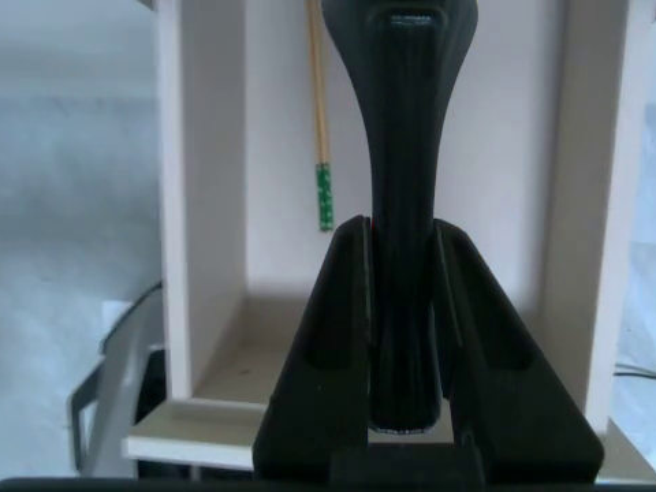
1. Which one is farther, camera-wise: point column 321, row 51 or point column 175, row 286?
point column 321, row 51
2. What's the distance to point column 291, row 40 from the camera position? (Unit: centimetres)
approx. 46.7 cm
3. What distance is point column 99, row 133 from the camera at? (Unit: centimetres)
approx. 86.3 cm
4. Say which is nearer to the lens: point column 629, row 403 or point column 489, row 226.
point column 489, row 226
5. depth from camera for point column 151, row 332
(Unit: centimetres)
approx. 68.9 cm
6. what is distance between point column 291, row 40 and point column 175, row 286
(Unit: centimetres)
approx. 27.4 cm
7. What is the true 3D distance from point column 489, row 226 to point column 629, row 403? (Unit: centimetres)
approx. 65.4 cm
